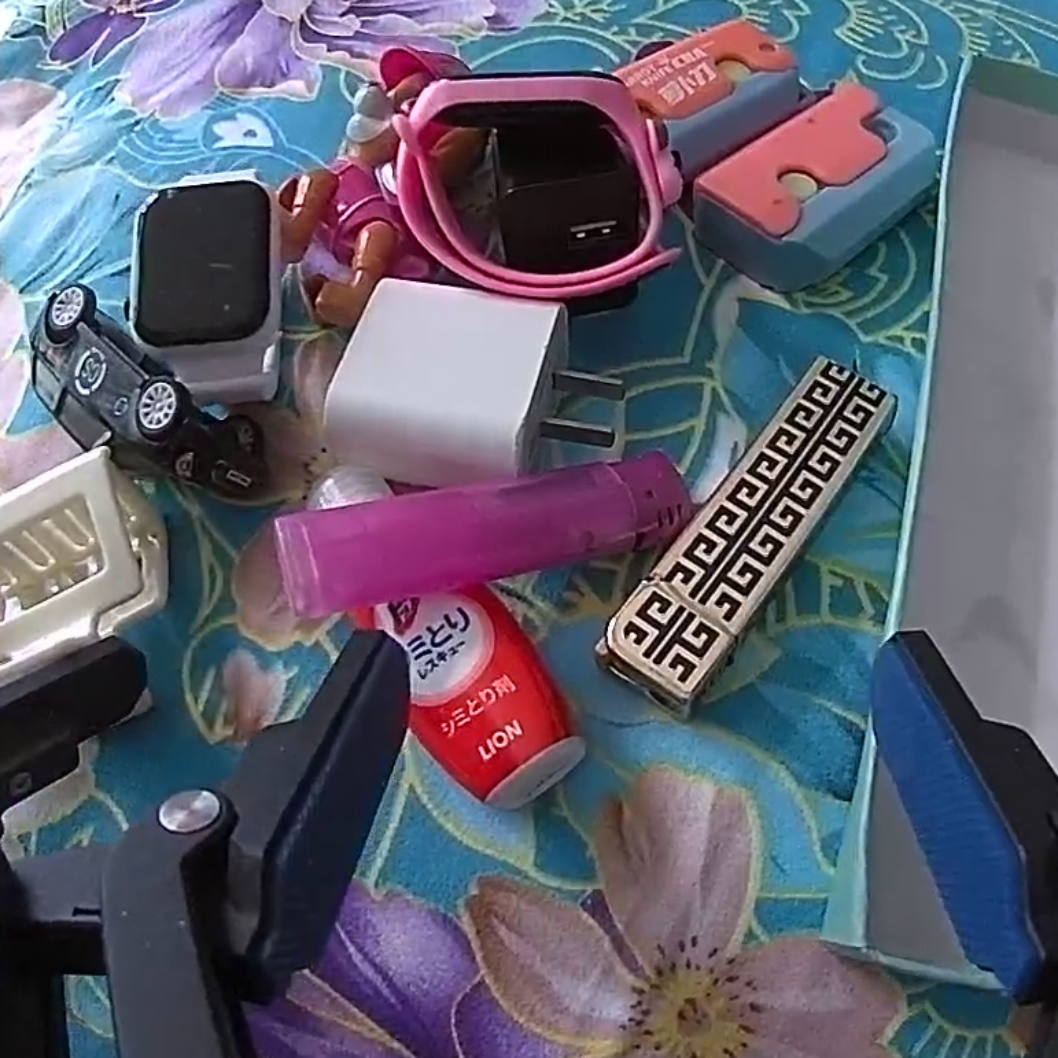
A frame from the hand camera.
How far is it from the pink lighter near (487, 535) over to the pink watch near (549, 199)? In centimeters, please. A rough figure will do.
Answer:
8
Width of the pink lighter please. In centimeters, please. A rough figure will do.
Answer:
2
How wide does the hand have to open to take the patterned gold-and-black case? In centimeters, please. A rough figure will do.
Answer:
2
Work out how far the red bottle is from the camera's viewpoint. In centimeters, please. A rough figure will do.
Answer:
14
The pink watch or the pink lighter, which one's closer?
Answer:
pink lighter
